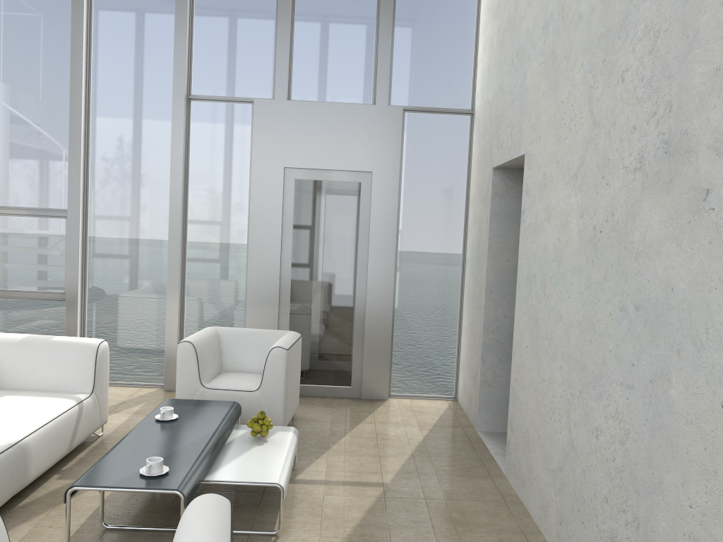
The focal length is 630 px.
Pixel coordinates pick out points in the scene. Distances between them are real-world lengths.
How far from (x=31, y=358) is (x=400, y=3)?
4.26 m

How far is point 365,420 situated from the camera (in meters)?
5.17

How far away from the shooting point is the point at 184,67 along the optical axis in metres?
5.60

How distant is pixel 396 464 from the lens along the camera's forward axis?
4227mm

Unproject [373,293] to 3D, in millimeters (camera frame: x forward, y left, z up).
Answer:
(5765, -107, -205)

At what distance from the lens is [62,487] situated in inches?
142

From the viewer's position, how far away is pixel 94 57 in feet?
18.7

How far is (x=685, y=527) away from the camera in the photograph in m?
1.97

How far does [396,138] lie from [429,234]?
36.8 inches

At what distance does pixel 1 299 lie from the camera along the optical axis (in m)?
5.82

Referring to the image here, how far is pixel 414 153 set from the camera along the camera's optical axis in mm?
5804

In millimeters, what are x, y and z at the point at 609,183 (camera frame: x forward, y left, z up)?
(2670, -1058, 375)

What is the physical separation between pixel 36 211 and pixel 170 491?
3.98 m

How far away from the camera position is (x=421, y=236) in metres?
5.86

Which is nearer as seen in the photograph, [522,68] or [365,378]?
[522,68]

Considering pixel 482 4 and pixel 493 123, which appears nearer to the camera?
pixel 493 123

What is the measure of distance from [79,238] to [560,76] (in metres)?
4.37

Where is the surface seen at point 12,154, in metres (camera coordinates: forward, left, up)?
(5.73, 3.20, 1.07)

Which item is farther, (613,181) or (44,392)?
(44,392)

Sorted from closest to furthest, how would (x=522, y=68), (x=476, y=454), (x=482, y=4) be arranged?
(x=522, y=68) → (x=476, y=454) → (x=482, y=4)

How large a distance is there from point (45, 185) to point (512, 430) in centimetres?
462

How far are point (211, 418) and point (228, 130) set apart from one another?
2969mm

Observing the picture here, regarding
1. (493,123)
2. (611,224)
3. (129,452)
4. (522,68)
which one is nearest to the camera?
(611,224)
